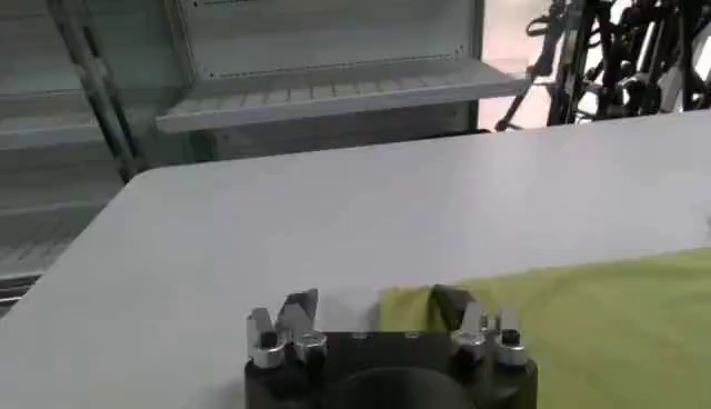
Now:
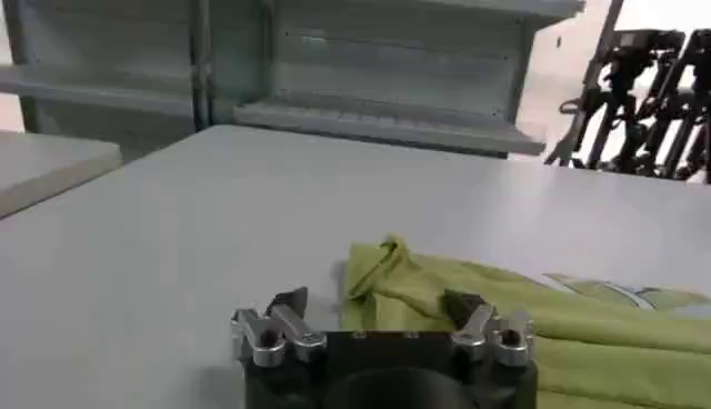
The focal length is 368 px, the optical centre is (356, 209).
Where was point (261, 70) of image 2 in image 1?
[175, 57]
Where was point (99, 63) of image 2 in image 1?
out of view
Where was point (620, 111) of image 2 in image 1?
[596, 24]
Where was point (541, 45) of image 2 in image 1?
out of view
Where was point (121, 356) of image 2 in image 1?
out of view
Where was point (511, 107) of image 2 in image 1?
[475, 39]
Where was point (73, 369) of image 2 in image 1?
out of view
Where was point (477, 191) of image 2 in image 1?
[546, 210]
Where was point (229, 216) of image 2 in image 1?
out of view
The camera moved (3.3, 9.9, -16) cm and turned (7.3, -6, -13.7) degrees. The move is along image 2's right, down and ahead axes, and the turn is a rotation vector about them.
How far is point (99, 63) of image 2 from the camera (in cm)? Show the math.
Same point in image 1: out of view, so can't triangulate
Depth ≈ 140.4 cm
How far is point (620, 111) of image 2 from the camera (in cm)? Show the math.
Same point in image 1: (596, 24)
Lens distortion: small
Without the rotation = (596, 24) rotated by (-7.3, 6, 13.7) degrees = (676, 134)
Parallax in x = 676 − 620 = 56 px
Pixels from centre = 676 − 356 = 320 px
Depth = (focal length × move right − pixels from centre × move ahead) / parallax = (368 × 3.3 − 320 × (-16)) / 56 = (1214.4 − (-5120)) / 56 = 6334.4 / 56 = 113.1 cm
